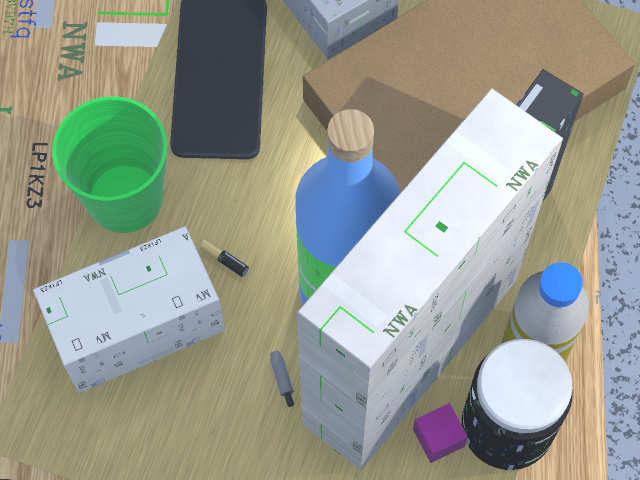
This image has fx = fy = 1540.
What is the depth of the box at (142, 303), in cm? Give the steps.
Physical size ≈ 12.7 cm
Edges: (54, 341), (207, 276)
Size in pixels = √((207 − 54)² + (341 − 276)²) = 166 px
Distance = focal length × physical size / size in pixels = 1540 × 12.7 / 166 = 117.8 cm
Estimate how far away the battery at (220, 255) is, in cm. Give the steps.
Physical size ≈ 4.6 cm
Edges: (201, 242), (246, 272)
Size in pixels = √((246 − 201)² + (272 − 242)²) = 54 px
Distance = focal length × physical size / size in pixels = 1540 × 4.6 / 54 = 131.2 cm
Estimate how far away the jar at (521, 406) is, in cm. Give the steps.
Physical size ≈ 7.2 cm
Edges: (472, 382), (560, 426)
Size in pixels = √((560 − 472)² + (426 − 382)²) = 98 px
Distance = focal length × physical size / size in pixels = 1540 × 7.2 / 98 = 113.1 cm
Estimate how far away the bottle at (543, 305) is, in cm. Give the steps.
Physical size ≈ 5.3 cm
Edges: (517, 297), (585, 320)
Size in pixels = √((585 − 517)² + (320 − 297)²) = 72 px
Distance = focal length × physical size / size in pixels = 1540 × 5.3 / 72 = 113.4 cm
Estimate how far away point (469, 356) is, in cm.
124.9
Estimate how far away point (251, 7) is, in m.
1.362
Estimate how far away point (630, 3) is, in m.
2.171
